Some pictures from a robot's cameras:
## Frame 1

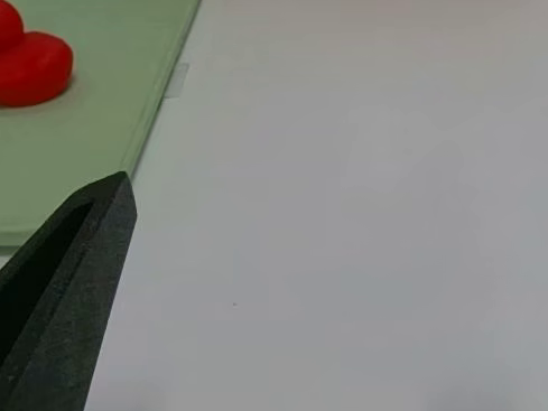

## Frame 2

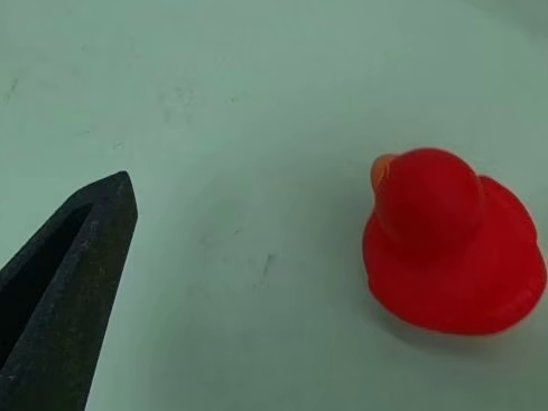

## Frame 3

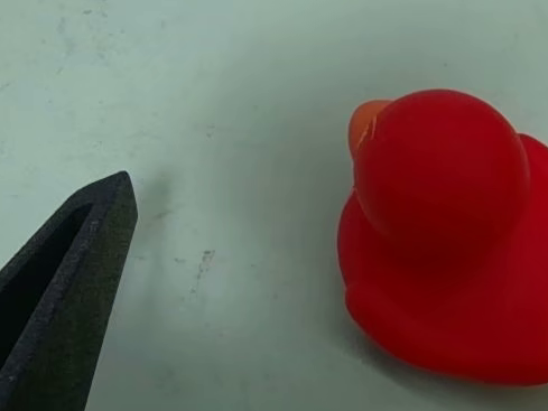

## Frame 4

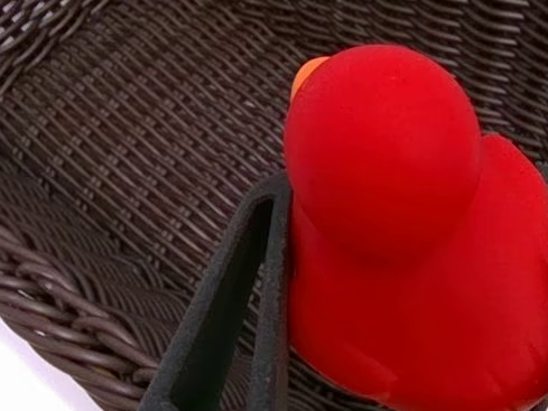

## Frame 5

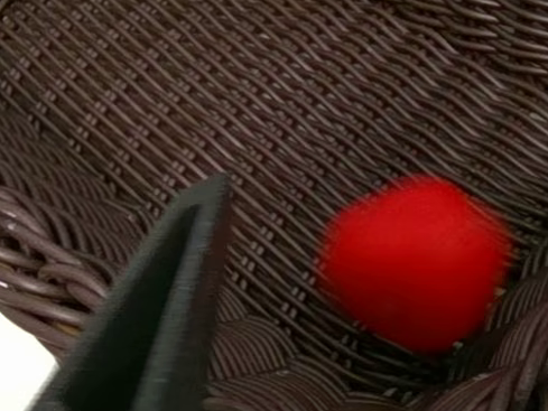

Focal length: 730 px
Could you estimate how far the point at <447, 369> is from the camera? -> The camera is 0.208 m from the point at <447, 369>.
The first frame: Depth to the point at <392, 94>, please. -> I'd estimate 0.336 m.
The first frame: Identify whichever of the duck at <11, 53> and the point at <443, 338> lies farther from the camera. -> The duck at <11, 53> is deeper.
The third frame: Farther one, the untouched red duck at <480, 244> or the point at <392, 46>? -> Looks like the point at <392, 46>.
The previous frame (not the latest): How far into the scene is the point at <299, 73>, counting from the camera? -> The point at <299, 73> sits about 0.303 m away.
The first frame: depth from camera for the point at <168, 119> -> Close to 0.332 m.
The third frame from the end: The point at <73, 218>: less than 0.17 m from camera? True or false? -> True
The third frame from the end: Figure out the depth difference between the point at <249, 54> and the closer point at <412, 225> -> Just about 0.060 m.
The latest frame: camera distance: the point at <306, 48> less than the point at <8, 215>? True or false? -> False
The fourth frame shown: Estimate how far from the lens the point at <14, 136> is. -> Roughly 0.324 m.
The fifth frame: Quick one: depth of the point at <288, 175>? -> It's 0.251 m away.
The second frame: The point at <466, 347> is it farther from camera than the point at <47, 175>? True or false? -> False
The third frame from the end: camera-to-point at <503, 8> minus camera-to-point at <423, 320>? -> About 0.044 m further away.
